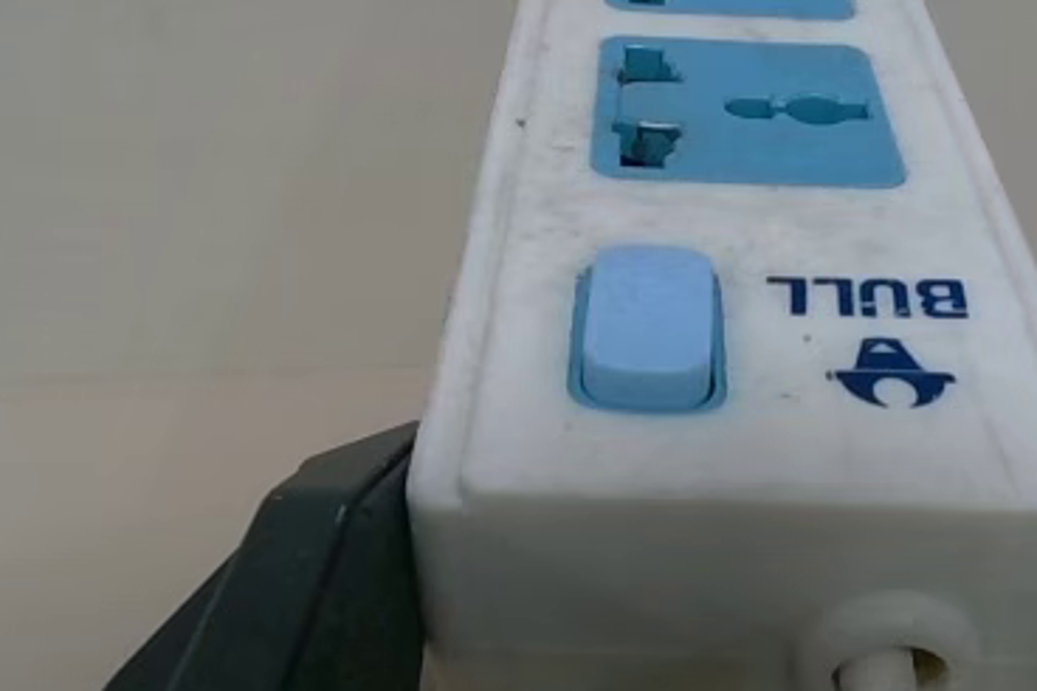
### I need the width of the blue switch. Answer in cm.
approx. 1.2 cm

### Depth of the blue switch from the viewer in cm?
approx. 8.9 cm

